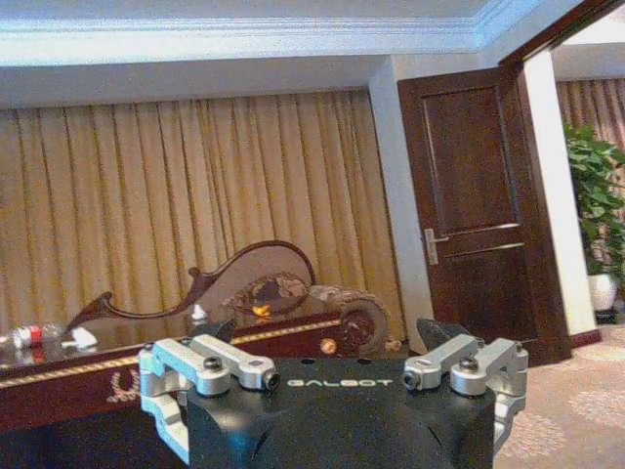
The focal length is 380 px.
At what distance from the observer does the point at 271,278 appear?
240.7 centimetres

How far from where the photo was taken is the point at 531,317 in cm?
251.4

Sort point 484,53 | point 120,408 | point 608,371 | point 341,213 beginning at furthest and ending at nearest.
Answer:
point 341,213
point 484,53
point 608,371
point 120,408

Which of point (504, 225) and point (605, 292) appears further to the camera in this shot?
point (605, 292)

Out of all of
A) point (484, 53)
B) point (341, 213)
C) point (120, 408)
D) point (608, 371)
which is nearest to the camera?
point (120, 408)

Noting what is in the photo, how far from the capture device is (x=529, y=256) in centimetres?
252.2

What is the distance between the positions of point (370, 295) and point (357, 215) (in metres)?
1.633

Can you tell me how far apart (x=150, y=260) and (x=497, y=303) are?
2553 mm

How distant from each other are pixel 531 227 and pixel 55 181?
136.41 inches

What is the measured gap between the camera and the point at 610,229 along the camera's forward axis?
3.116 m

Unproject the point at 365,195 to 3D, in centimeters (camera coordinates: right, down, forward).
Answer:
(51.4, -37.3, 346.5)

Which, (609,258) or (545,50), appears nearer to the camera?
(545,50)

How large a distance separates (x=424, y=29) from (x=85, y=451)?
3075 millimetres

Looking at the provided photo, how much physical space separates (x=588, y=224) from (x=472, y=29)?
1740 millimetres

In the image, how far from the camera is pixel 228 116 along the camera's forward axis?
3237 mm

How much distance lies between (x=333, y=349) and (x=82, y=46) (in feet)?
7.771

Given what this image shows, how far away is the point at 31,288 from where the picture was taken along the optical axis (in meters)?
2.823

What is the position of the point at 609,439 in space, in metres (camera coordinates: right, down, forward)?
(1.286, 0.865, 1.628)

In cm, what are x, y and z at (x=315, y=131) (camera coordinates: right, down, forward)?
(6.3, -94.0, 340.1)

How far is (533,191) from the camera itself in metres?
2.540

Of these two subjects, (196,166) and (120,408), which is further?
(196,166)

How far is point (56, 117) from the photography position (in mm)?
2932

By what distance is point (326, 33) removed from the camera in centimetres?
260.1
